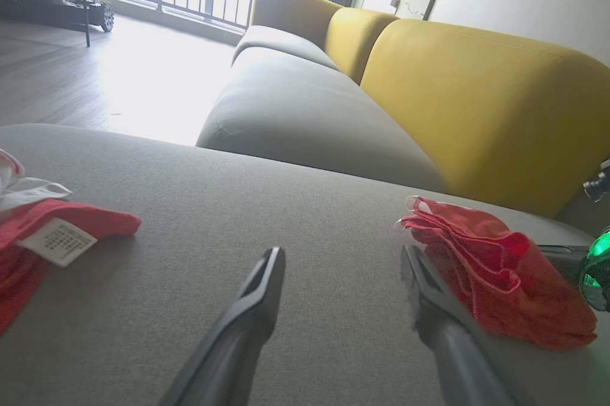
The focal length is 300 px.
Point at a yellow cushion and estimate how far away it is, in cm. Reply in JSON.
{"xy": [508, 104], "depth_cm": 64.2}
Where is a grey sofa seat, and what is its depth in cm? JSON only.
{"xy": [294, 115], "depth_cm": 65.4}
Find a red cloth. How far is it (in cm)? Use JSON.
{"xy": [511, 288], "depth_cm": 25.2}
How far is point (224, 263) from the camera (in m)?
0.232
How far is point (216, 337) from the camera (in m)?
0.072
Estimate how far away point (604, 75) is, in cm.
59.5
